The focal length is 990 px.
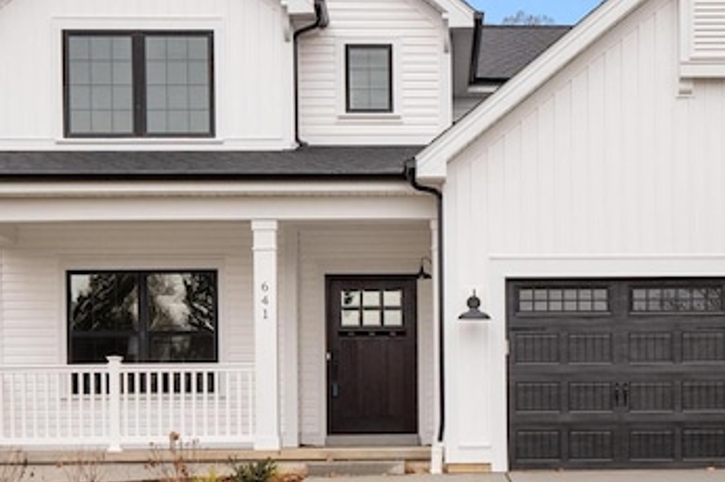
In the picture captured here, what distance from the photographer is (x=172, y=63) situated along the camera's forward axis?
42.8ft

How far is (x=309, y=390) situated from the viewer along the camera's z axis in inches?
520

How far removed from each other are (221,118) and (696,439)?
7.09m

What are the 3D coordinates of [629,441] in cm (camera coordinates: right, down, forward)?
(312, 234, 1134)

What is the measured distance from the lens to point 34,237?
13.3 meters

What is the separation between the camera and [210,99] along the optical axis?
13.0 meters

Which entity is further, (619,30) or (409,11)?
(409,11)

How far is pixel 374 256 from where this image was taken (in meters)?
13.2

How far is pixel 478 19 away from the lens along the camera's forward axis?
1328cm

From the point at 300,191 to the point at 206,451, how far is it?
10.4 ft

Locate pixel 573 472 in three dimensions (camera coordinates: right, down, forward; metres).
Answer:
(2.42, 2.67, 11.21)

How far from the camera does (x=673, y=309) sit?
11.4m

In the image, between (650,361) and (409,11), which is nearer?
(650,361)

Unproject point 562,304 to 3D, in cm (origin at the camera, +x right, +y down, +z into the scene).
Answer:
(236, 76, 1152)

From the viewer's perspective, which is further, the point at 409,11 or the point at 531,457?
the point at 409,11

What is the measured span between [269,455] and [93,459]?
6.50 ft

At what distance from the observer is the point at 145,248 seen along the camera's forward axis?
1321cm

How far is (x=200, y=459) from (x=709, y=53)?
7.49m

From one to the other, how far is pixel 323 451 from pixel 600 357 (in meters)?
3.42

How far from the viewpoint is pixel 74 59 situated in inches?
514

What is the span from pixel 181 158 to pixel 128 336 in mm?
2472
